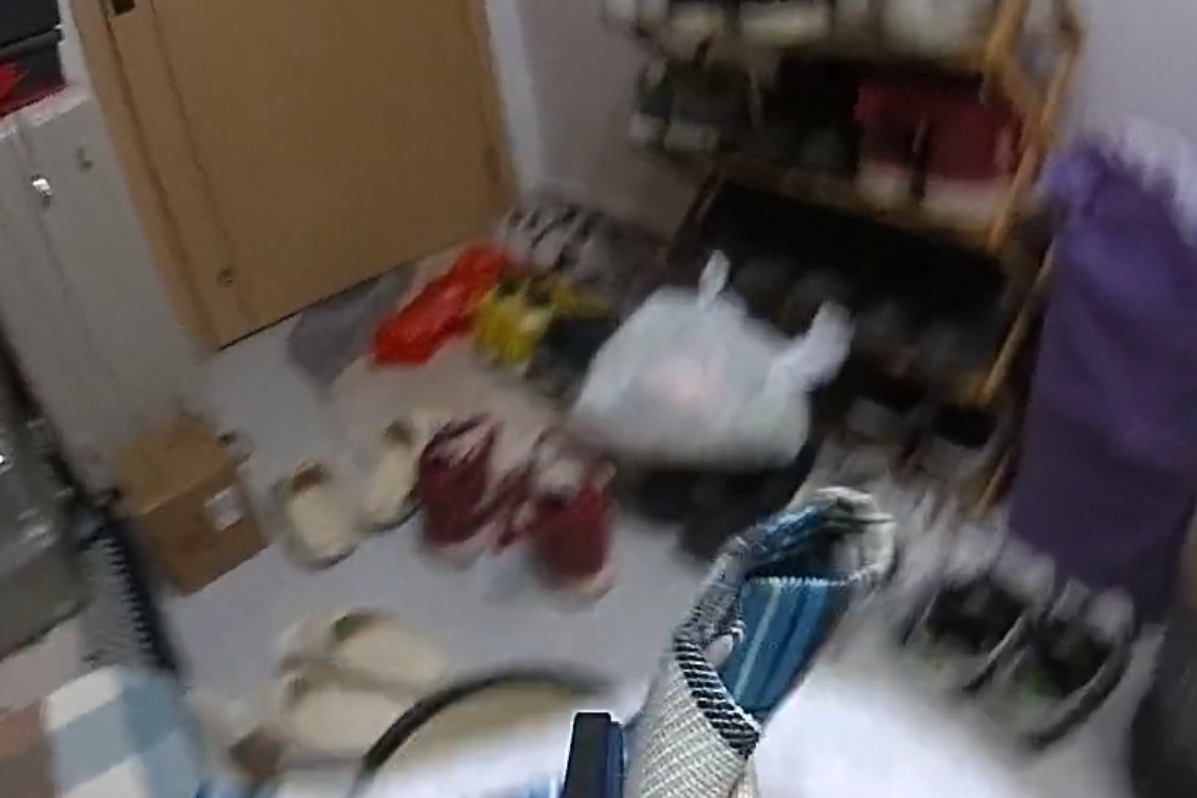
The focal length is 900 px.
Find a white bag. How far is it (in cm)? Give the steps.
Pixel: (692, 383)
Edges: (616, 333), (809, 417)
Apparent size = sqrt((809 - 616)^2 + (417 - 333)^2) = 210 px
Physical size ≈ 27.2 cm
Depth = focal length * physical size / apparent size = 900 * 27.2 / 210 = 116.6 cm
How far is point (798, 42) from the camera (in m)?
0.935
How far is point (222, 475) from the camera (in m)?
1.201
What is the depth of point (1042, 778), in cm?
77.3
